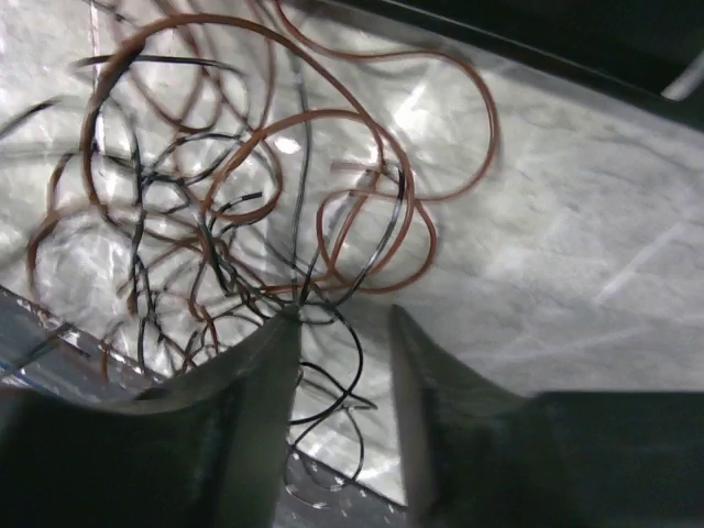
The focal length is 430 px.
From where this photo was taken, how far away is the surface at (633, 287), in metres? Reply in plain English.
Seen from the camera, the surface at (633, 287) lies at a depth of 0.118 m.

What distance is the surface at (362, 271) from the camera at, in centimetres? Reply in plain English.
Along the camera's viewing axis, the surface at (362, 271) is 14.9 cm out.

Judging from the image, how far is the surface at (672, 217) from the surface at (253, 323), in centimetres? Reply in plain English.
Measured point to point, the surface at (672, 217) and the surface at (253, 323) are 14.7 cm apart.

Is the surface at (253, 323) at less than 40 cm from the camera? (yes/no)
Yes.

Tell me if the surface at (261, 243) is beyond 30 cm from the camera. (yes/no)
No.

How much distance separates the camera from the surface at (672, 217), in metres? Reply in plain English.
The depth of the surface at (672, 217) is 0.108 m.

